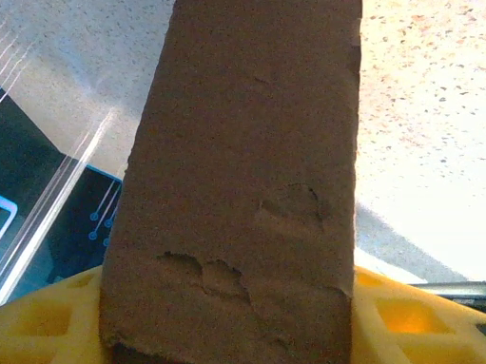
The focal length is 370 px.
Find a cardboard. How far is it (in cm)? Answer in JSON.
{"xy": [229, 262], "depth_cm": 7.3}
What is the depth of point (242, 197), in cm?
7.8
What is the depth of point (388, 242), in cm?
46.0
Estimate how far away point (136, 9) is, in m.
0.25
